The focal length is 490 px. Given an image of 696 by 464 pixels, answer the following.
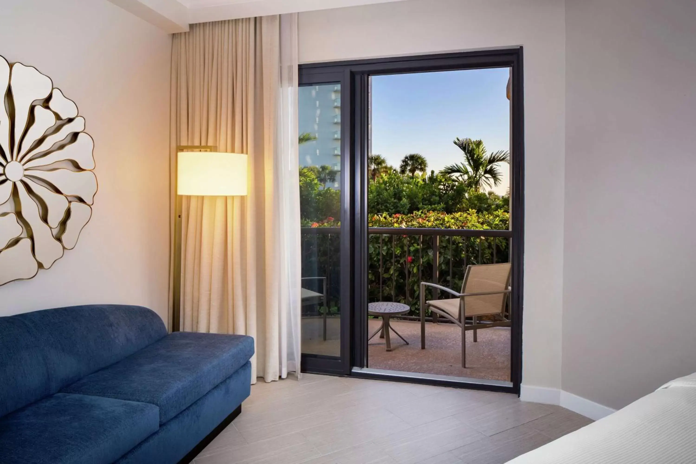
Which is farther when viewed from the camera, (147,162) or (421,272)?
(421,272)

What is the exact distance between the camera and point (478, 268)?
3885 millimetres

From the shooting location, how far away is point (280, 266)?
344 centimetres

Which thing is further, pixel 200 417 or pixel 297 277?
pixel 297 277

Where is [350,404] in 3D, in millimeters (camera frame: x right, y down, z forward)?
(17, 1078, 3041)

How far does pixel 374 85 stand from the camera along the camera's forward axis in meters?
5.64

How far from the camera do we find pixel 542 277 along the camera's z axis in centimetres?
305

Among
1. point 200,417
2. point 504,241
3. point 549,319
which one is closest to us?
point 200,417

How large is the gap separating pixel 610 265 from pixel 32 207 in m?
3.03

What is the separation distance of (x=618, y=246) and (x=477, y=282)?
1388mm

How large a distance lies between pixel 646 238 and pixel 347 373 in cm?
210

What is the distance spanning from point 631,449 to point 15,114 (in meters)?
2.66

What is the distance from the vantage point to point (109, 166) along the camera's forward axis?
2891 mm

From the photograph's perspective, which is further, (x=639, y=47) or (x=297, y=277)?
(x=297, y=277)

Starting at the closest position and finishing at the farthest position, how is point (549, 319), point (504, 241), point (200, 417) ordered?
point (200, 417)
point (549, 319)
point (504, 241)

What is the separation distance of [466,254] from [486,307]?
4.51 ft

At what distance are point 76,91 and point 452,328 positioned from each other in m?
4.08

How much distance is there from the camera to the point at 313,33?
3.40 meters

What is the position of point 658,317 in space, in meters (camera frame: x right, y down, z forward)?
(1.56, 0.43, 2.44)

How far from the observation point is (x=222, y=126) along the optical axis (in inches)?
135

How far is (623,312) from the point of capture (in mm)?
2625

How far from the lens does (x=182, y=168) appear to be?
10.2ft

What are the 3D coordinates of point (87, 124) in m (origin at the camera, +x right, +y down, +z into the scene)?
(-1.46, -0.60, 2.72)
